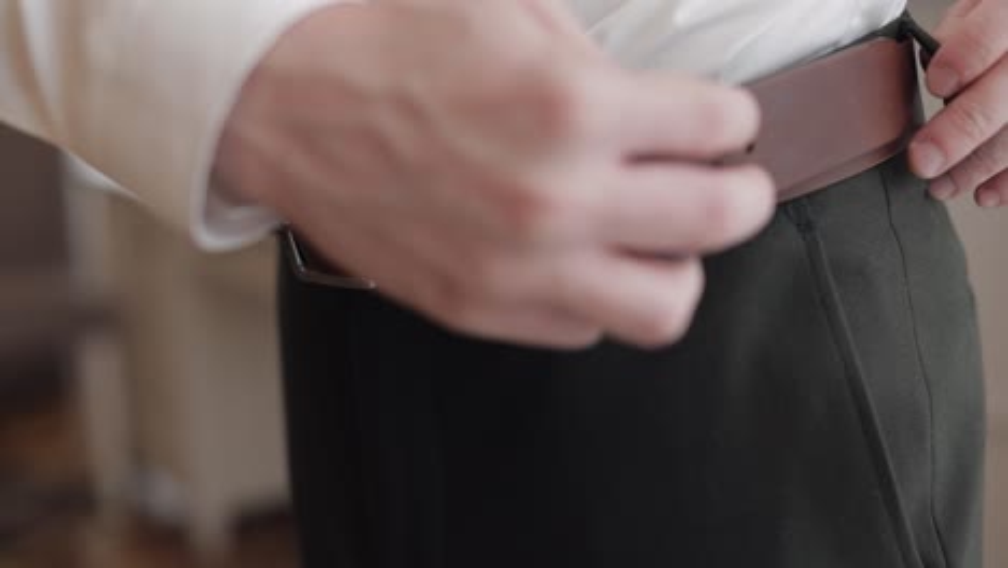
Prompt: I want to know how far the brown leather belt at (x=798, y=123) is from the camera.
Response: Approximately 63.6cm.

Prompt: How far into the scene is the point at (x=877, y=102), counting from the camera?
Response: Approximately 65.9cm.

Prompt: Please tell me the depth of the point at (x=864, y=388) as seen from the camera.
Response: I'd say 65.1cm.

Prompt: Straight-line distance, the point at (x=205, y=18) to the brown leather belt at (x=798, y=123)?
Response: Straight line: 18.4cm.

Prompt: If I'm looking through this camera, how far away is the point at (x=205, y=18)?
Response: The camera is 58.1cm from the point at (x=205, y=18).

